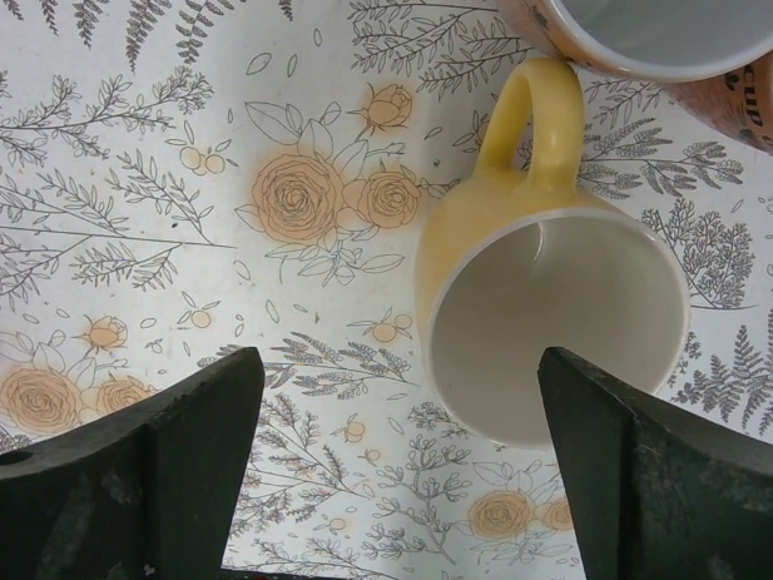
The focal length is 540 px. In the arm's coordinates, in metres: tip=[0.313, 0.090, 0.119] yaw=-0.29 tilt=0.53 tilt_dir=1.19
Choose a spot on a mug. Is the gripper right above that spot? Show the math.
Mug: at (548, 273)
Going straight down, the gripper lands at: (391, 249)
Offset right in the image: about 0.073 m
Offset up in the image: about -0.012 m
Image right, in the arm's axes = (cos(yaw), sin(yaw)) = (cos(-0.29), sin(-0.29)) = (0.958, -0.286)
Image up, in the arm's axes = (-sin(yaw), cos(yaw)) = (0.286, 0.958)
Move = offset right * image right + offset up * image up = 0.073 * (0.958, -0.286) + (-0.012) * (0.286, 0.958) = (0.067, -0.032) m
New position = tip + move = (0.313, 0.090) + (0.067, -0.032) = (0.380, 0.058) m
Length of the move = sqrt(0.067^2 + (-0.032)^2) = 0.074 m
Lined up (within 0.02 m)? 0.074 >= 0.02, so no
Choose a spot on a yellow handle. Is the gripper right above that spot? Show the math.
Yellow handle: at (540, 97)
Going straight down, the gripper lands at: (391, 249)
Offset right in the image: about 0.039 m
Offset up in the image: about 0.067 m
Image right, in the arm's axes = (cos(yaw), sin(yaw)) = (cos(-0.29), sin(-0.29)) = (0.958, -0.286)
Image up, in the arm's axes = (-sin(yaw), cos(yaw)) = (0.286, 0.958)
Move = offset right * image right + offset up * image up = 0.039 * (0.958, -0.286) + 0.067 * (0.286, 0.958) = (0.057, 0.053) m
New position = tip + move = (0.313, 0.090) + (0.057, 0.053) = (0.370, 0.143) m
Length of the move = sqrt(0.057^2 + 0.053^2) = 0.078 m
Lined up (within 0.02 m)? 0.078 >= 0.02, so no
